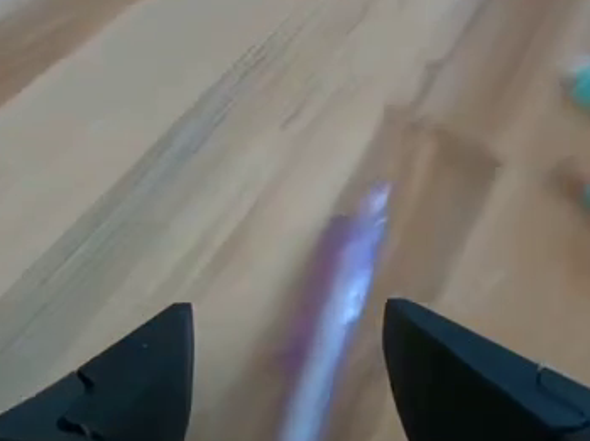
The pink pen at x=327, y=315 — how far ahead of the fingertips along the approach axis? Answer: Approx. 0.023 m.
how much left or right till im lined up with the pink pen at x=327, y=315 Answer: Right: 0.011 m.
